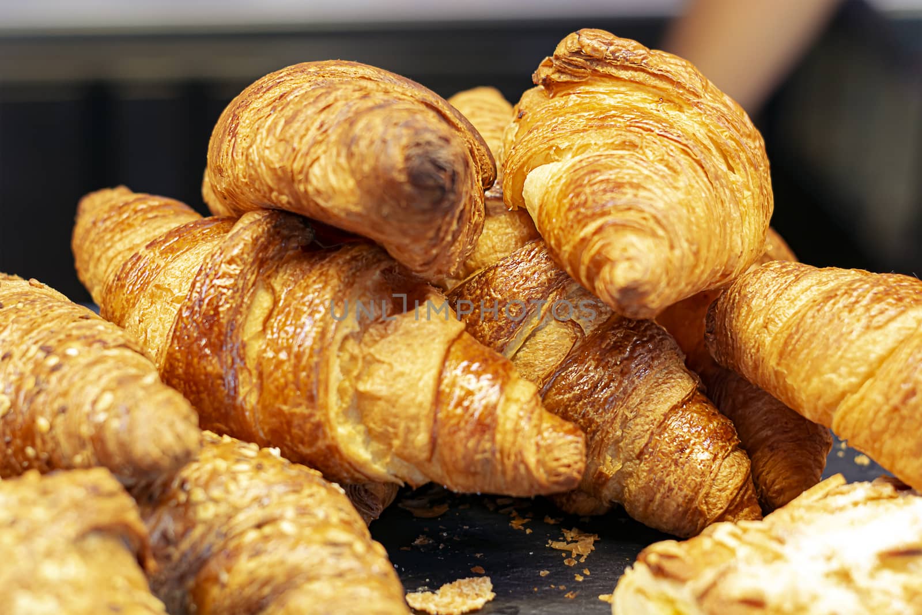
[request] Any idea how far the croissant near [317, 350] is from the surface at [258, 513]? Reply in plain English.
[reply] Somewhere around 5 cm.
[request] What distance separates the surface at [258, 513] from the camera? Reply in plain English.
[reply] Maybe 33 cm.
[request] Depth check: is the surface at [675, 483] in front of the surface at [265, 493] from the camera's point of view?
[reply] no
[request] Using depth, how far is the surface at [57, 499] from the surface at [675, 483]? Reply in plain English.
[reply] ~17 cm
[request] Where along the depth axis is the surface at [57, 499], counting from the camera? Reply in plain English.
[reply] Approximately 30 cm.
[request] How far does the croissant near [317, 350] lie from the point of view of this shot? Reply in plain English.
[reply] Depth: 35 cm.
